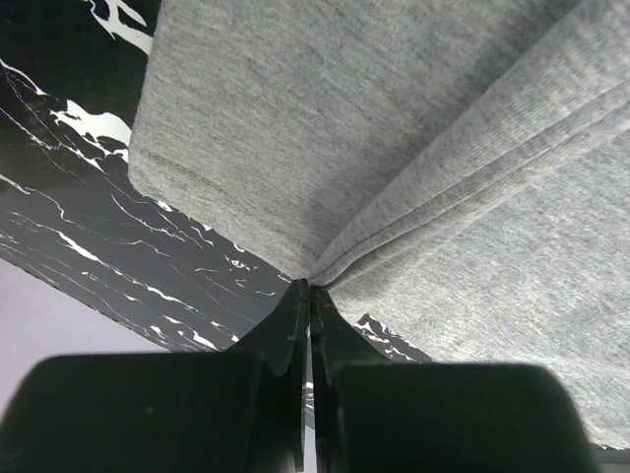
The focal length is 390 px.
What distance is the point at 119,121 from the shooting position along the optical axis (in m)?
0.141

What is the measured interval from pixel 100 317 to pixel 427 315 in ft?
0.992

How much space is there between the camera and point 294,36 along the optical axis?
96 millimetres

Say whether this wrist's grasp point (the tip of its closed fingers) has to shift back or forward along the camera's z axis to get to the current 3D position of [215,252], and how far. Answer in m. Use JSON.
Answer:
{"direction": "forward", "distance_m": 0.040}

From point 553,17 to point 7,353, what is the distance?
428 mm

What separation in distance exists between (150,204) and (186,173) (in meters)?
0.041

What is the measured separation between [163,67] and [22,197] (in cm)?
16.2

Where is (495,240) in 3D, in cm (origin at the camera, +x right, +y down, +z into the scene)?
(5.7, 0.0, 12.2)

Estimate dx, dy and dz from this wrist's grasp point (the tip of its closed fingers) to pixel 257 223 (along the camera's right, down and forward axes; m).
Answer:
(-0.022, -0.026, 0.007)

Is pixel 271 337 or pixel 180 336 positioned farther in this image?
pixel 180 336

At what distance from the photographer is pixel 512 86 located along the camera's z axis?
8.7 cm

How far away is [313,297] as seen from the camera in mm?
122

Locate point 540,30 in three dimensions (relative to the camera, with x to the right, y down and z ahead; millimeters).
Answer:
(47, -44, 80)

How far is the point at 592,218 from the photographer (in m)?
0.106

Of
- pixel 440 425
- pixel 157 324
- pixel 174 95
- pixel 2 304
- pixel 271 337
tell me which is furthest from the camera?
pixel 2 304

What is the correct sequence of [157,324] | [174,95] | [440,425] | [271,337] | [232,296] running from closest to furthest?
[440,425], [271,337], [174,95], [232,296], [157,324]

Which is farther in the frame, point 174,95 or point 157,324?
point 157,324

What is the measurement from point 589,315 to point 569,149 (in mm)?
72

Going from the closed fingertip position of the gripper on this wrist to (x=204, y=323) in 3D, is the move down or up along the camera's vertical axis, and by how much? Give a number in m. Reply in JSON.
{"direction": "down", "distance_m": 0.039}

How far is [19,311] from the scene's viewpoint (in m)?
0.344

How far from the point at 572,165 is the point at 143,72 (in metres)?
0.127

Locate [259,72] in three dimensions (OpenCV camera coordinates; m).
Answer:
(-0.016, -0.047, 0.107)

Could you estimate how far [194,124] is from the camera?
0.128m

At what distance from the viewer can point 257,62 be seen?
10.4cm

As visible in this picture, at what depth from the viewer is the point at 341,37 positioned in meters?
0.093

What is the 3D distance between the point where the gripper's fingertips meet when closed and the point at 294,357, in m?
0.073

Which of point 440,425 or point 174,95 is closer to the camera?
point 440,425
